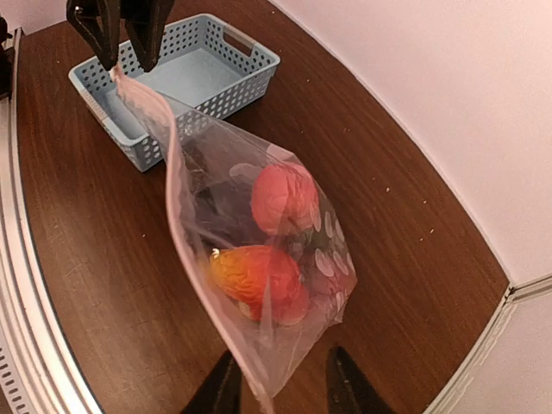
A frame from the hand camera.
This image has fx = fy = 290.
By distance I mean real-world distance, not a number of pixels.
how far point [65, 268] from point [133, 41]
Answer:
It comes to 28.9 centimeters.
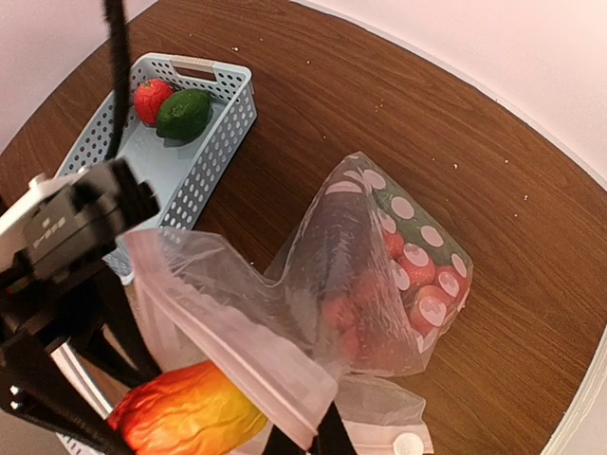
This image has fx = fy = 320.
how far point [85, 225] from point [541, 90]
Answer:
It comes to 55.7 centimeters.
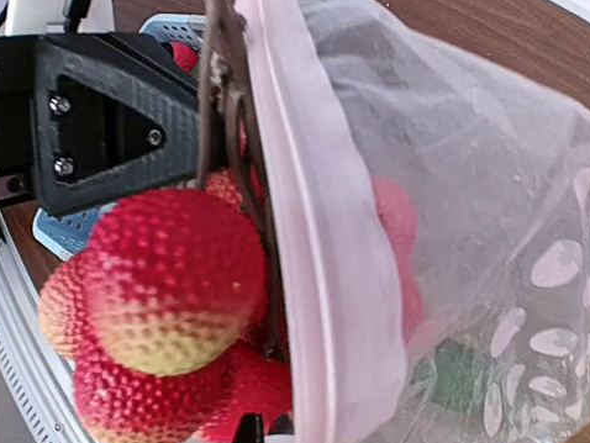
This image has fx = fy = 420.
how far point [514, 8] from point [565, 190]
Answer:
It comes to 24.1 centimeters.
